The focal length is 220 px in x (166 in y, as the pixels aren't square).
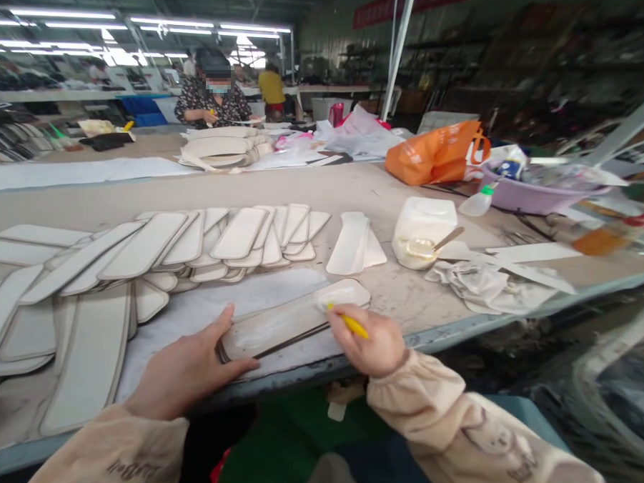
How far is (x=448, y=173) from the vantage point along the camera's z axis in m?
0.80

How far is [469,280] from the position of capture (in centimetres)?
41.7

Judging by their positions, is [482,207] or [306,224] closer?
[306,224]

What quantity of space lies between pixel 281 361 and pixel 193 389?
0.12 metres

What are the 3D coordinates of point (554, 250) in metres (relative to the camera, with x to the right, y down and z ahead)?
(0.552, 0.027, 0.542)

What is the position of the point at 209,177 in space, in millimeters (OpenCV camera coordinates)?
(-432, -325, 850)

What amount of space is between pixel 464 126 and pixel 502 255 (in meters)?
0.61

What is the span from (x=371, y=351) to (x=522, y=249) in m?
0.52

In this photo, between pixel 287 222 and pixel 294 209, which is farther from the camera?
pixel 294 209

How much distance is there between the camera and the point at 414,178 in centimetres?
80.4

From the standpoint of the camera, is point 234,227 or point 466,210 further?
point 466,210

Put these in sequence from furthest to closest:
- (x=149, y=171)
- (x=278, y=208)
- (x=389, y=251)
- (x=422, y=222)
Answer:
(x=149, y=171) → (x=278, y=208) → (x=389, y=251) → (x=422, y=222)

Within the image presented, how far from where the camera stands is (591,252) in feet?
1.80

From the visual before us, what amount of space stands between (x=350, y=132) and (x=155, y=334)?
1391 millimetres

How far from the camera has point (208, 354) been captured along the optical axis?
0.844 ft

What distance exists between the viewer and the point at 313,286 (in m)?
0.42

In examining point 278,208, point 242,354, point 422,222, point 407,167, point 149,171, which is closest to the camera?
point 242,354

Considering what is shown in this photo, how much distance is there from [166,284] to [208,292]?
7.2cm

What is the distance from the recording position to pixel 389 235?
0.57m

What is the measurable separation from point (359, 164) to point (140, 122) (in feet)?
14.27

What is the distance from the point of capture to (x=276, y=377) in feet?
0.95

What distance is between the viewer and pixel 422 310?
387mm

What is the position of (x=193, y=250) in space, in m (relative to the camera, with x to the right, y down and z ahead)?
(-0.244, 0.023, 0.413)
